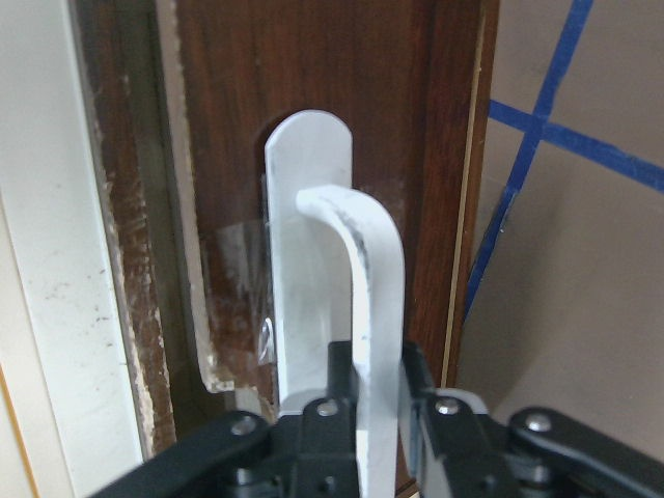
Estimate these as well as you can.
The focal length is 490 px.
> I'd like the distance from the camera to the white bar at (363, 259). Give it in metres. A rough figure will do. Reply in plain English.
Along the camera's viewing axis, the white bar at (363, 259) is 0.12 m out.
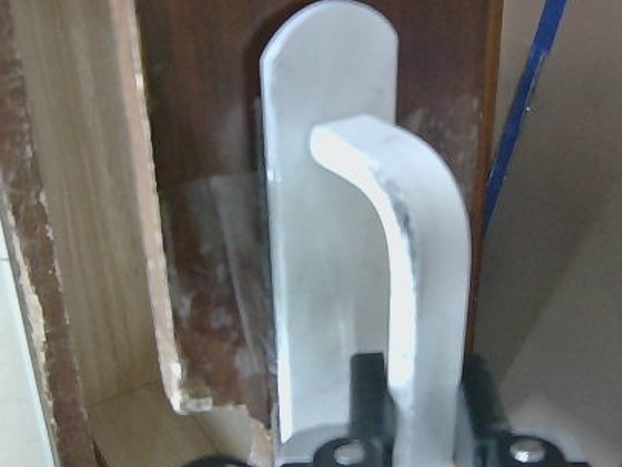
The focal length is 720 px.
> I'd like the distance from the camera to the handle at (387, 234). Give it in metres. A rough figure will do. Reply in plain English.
Along the camera's viewing axis, the handle at (387, 234) is 0.12 m out.
